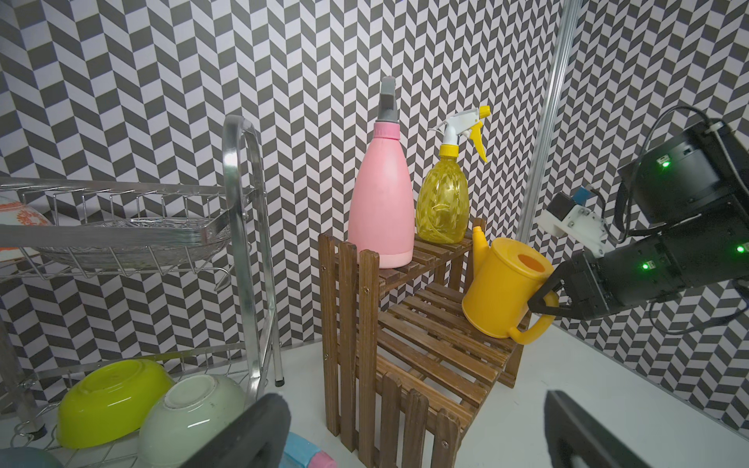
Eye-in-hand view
The yellow watering can at column 502, row 284, left or right of the fingertips, and how much? Measure in cm. Just the number. Count right as positive. -> 15.4
How much does the wrist need to advance for the fingertips to be even with the yellow watering can at column 502, row 284? Measure in cm. Just the number. -> 23.8
